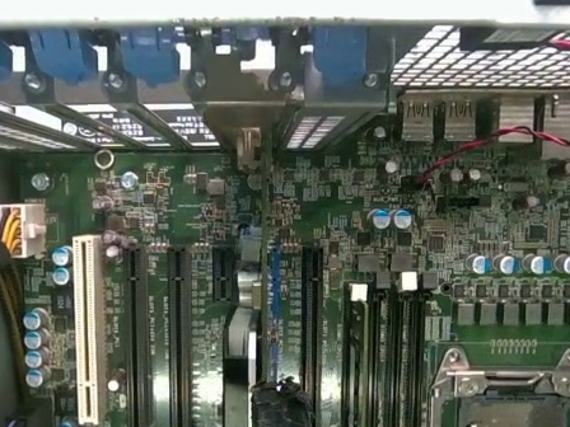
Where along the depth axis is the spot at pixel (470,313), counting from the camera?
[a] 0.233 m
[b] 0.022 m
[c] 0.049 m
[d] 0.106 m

a

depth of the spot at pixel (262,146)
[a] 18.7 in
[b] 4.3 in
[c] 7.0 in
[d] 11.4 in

c

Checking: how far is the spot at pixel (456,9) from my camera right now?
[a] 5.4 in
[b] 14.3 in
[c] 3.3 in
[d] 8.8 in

c

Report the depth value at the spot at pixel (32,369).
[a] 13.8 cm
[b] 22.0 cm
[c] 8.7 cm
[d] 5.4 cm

b

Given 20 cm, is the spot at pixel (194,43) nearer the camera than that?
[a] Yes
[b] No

a

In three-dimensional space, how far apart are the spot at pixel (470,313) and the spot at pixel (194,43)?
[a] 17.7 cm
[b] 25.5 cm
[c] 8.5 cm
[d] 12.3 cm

a

